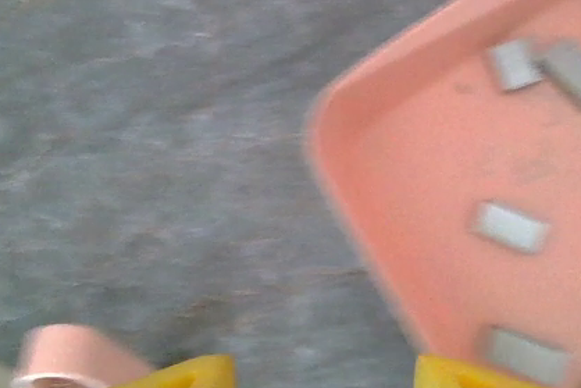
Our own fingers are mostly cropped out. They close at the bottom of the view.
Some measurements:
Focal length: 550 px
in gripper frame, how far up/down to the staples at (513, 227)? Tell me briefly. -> It's 2.7cm down in the gripper's frame.
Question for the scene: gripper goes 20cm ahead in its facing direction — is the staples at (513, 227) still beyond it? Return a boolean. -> false
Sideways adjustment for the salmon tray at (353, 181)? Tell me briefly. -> Close to 1.1cm right.
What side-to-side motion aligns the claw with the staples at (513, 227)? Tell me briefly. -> 6.7cm right, more or less.
